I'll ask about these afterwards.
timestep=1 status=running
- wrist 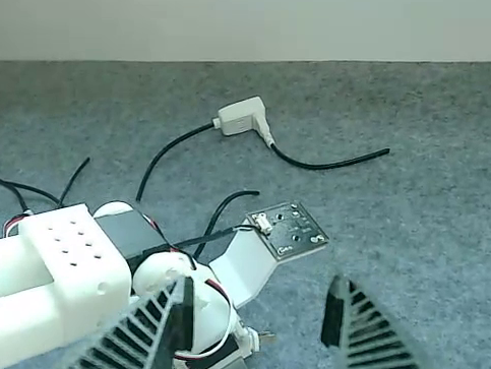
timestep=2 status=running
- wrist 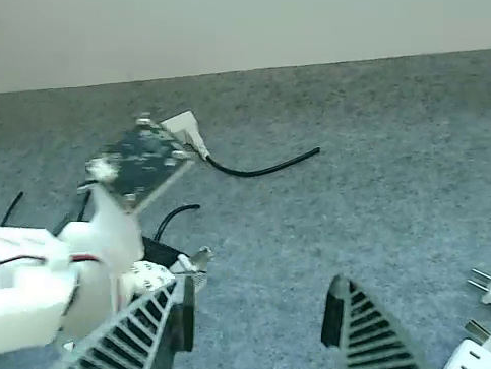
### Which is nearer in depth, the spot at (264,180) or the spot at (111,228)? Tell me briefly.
The spot at (111,228) is closer.

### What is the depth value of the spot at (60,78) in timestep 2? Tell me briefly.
It's 61.8 cm away.

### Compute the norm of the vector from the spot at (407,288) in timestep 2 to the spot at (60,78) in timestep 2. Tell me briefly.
Just about 50.9 cm.

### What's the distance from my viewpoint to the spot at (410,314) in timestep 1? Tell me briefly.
Roughly 34.0 cm.

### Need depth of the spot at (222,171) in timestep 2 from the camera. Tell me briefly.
45.6 cm, roughly.

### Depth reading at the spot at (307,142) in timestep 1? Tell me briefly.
It's roughly 46.4 cm from the lens.

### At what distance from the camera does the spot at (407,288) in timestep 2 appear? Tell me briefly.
About 35.3 cm from the camera.

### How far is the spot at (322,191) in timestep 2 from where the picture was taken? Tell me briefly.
The camera is 42.2 cm from the spot at (322,191) in timestep 2.

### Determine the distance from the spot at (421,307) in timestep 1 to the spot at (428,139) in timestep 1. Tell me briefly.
About 17.2 cm apart.

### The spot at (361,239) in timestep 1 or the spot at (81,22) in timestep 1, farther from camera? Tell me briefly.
My answer is the spot at (81,22) in timestep 1.

